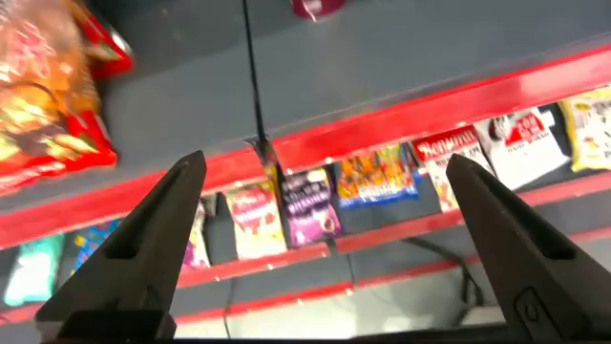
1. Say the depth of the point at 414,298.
approx. 1002 mm
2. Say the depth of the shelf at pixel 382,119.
approx. 288 mm
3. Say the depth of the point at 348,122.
approx. 290 mm
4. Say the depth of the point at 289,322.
approx. 1052 mm
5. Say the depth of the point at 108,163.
approx. 330 mm
